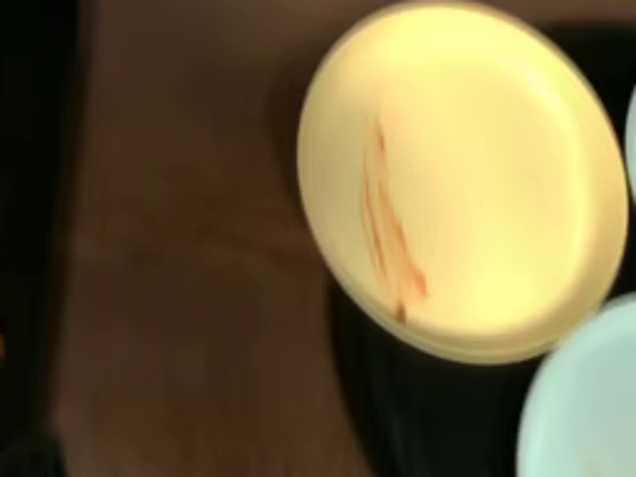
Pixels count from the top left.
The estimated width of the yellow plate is 0.185 m.
